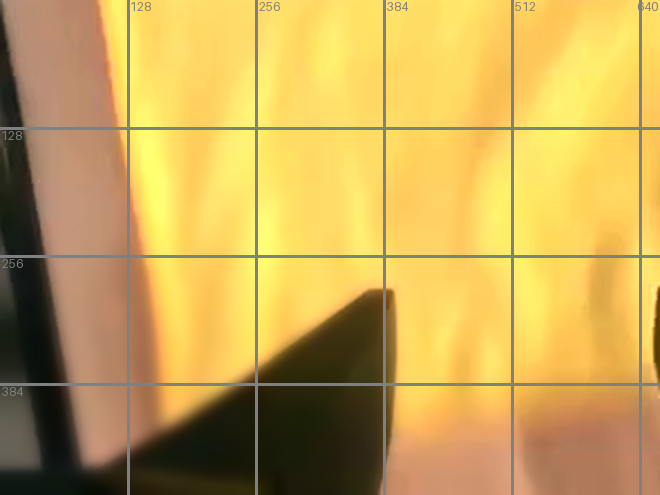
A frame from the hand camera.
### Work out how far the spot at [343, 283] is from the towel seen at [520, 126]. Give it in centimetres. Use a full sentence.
Taking depth into account, the spot at [343, 283] and the towel seen at [520, 126] are 7.8 cm apart.

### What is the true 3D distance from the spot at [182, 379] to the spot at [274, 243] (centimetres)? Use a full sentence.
A straight line from the spot at [182, 379] to the spot at [274, 243] would be 6.4 cm long.

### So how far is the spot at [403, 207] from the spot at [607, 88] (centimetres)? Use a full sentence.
distance from the spot at [403, 207] to the spot at [607, 88] is roughly 7.3 cm

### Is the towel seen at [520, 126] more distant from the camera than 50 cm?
nope

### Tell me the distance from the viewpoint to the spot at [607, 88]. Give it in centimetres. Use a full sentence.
The estimated depth of the spot at [607, 88] from the camera is 19.3 cm.

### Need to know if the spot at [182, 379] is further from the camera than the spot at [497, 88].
yep

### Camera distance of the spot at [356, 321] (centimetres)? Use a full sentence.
The camera is separated from the spot at [356, 321] by 9.2 cm.

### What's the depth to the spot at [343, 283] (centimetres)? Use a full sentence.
From the lens, the spot at [343, 283] is about 24.3 cm away.

